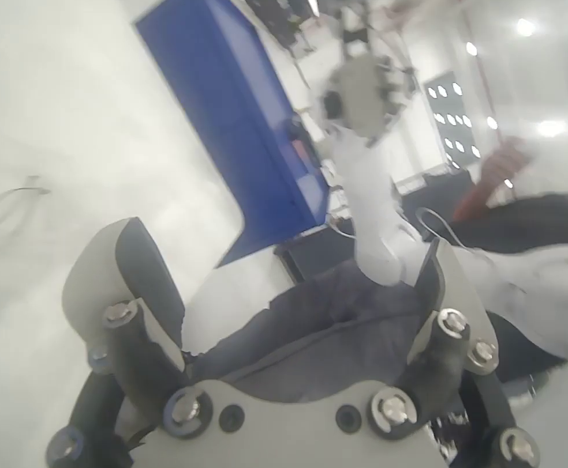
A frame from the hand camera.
In this photo, of pixel (15, 41) and pixel (189, 64), the one closer to the camera is pixel (15, 41).
Pixel (473, 383) is at a depth of 7.8 centimetres.
Pixel (546, 26) and pixel (149, 391) differ in depth, and the closer of them is pixel (149, 391).
The picture puts pixel (204, 93) at a depth of 60.1 centimetres.
The picture puts pixel (204, 267) at a depth of 43.8 centimetres.
